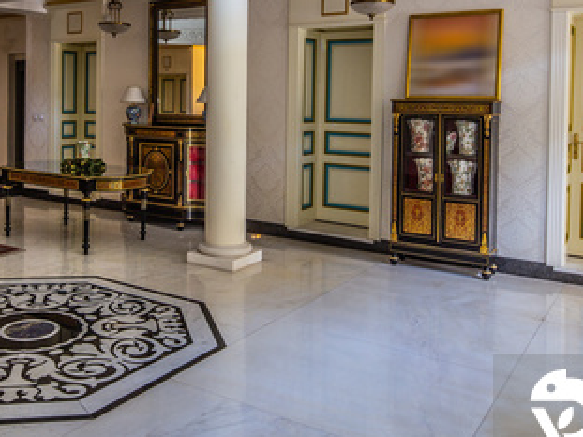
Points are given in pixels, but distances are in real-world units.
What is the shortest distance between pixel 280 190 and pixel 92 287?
9.85 ft

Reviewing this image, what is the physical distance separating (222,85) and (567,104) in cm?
317

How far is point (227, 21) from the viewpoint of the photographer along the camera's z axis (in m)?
5.92

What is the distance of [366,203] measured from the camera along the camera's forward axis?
25.9 ft

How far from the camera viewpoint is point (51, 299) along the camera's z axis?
5.10 m

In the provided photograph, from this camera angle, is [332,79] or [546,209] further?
[332,79]

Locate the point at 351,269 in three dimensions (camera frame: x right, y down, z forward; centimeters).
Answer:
(55, 47, 661)

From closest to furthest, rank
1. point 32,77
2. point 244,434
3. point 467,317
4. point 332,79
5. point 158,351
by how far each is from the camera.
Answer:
point 244,434, point 158,351, point 467,317, point 332,79, point 32,77

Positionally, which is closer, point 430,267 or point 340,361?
point 340,361

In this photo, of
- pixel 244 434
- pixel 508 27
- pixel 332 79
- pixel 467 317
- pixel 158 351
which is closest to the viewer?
pixel 244 434

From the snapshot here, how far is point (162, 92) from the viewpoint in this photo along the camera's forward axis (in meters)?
8.61

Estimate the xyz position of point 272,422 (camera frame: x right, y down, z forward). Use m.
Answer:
(-0.12, 1.01, 3.45)

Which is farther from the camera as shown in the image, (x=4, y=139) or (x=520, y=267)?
(x=4, y=139)

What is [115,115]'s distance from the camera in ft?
30.0

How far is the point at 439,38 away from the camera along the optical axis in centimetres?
666

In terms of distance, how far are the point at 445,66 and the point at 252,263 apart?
9.10 ft

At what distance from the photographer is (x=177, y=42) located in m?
8.44

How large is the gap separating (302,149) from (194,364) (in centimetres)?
415

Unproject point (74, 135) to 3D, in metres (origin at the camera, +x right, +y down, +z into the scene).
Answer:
(-3.47, -1.31, 9.83)

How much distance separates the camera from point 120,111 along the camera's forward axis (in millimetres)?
9111

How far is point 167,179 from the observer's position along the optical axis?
828 centimetres

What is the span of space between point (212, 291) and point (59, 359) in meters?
1.79

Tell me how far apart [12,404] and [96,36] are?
22.5ft
